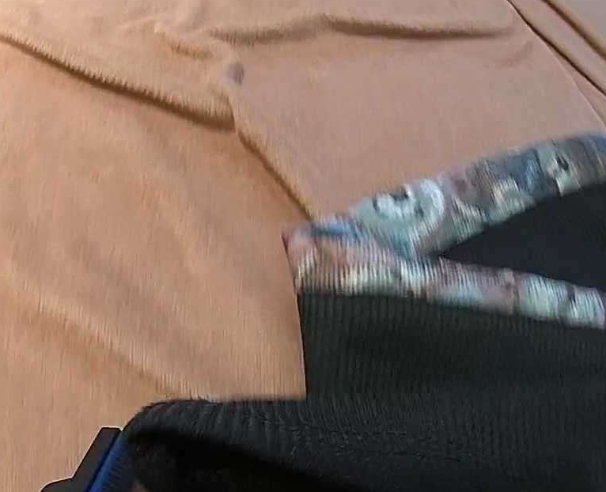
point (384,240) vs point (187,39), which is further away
Point (187,39).
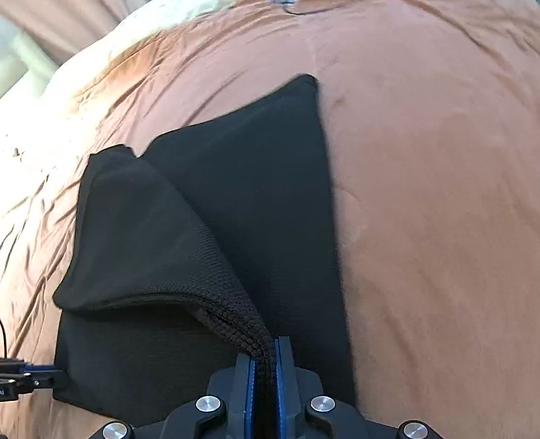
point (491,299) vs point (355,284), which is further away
Point (355,284).
